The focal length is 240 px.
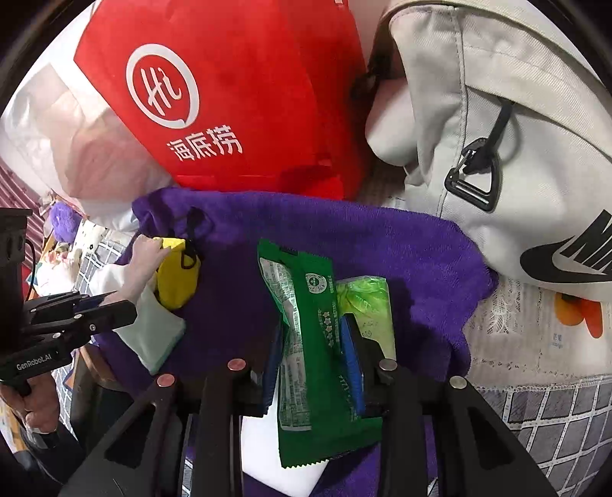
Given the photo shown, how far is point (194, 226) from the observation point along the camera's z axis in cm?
23.2

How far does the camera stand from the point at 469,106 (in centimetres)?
8.0

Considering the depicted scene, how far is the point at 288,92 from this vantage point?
106mm

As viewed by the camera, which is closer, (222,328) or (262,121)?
(262,121)

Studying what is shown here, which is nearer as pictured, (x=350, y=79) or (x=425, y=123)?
(x=425, y=123)

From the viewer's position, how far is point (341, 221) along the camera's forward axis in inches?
6.41

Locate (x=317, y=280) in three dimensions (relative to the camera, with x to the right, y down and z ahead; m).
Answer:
(0.003, 0.011, 0.123)

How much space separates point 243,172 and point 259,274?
0.285ft

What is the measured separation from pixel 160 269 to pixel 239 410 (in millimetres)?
168

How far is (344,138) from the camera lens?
0.148 meters

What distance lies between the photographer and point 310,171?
15.9 cm

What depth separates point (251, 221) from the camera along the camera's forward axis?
205 millimetres

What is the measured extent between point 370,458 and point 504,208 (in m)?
0.157

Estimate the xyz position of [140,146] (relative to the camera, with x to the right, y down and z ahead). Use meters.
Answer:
(-0.227, -0.151, 0.225)

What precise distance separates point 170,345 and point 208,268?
83mm

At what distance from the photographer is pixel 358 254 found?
6.44 inches

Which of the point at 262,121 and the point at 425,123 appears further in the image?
the point at 262,121
